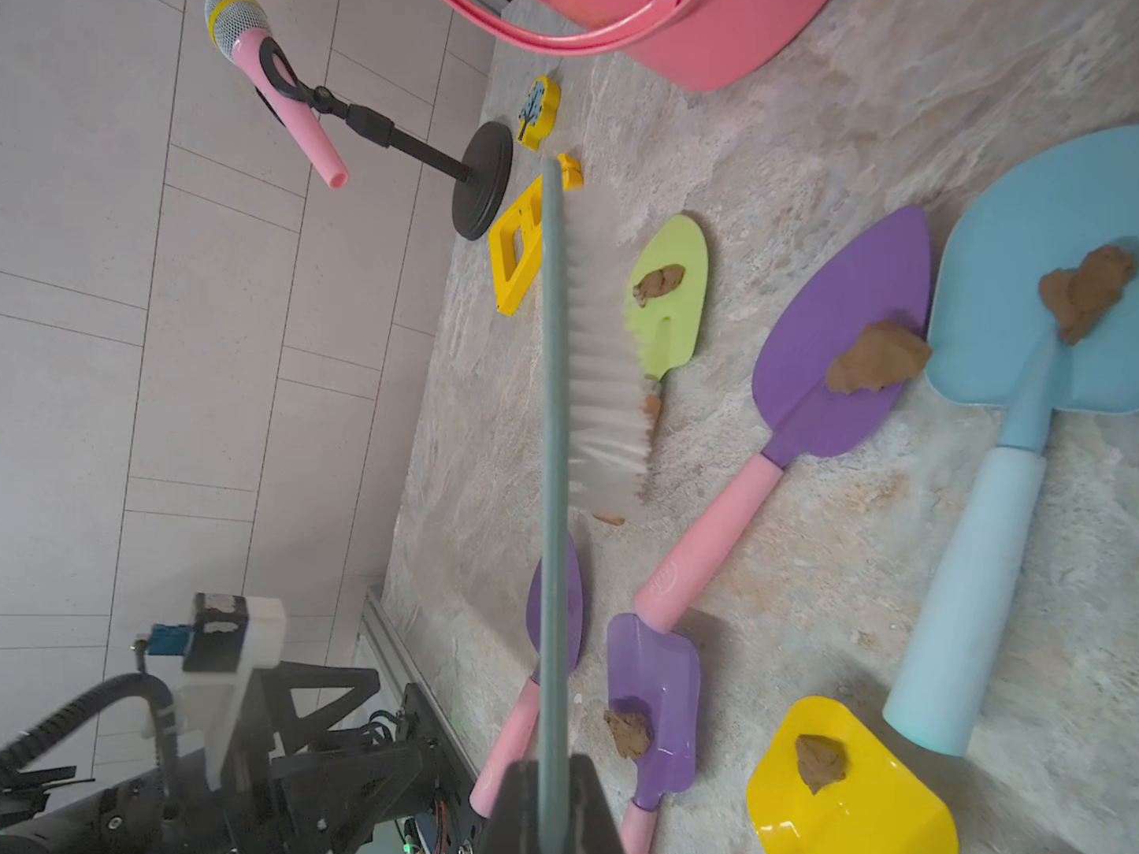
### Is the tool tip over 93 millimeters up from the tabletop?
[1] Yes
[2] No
1

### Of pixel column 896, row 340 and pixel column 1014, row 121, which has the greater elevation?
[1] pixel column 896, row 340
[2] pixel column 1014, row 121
1

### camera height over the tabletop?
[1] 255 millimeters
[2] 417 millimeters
1

